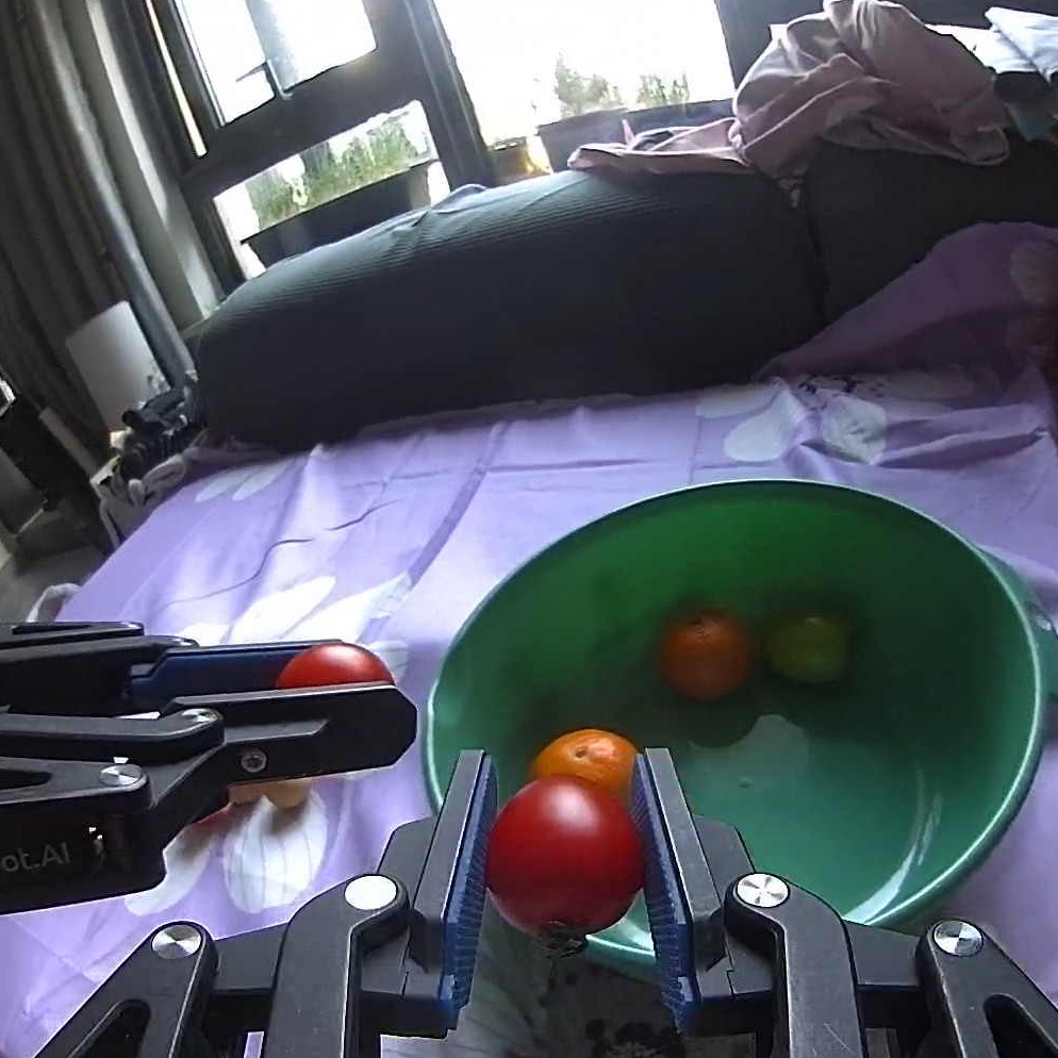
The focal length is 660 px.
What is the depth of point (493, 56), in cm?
96.5
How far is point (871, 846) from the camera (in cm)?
20.5
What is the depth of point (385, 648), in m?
0.327
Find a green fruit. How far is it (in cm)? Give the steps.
Location: (807, 649)
Opposite edges: (806, 615), (806, 682)
Span in the image = 682 − 615 = 67 px
Real span ≈ 2.8 cm
Depth = focal length × real span / span in the image = 660 × 2.8 / 67 = 27.6 cm
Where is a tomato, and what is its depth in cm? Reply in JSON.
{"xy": [564, 861], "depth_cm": 9.5}
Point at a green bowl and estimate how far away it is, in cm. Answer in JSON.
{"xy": [877, 783], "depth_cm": 22.3}
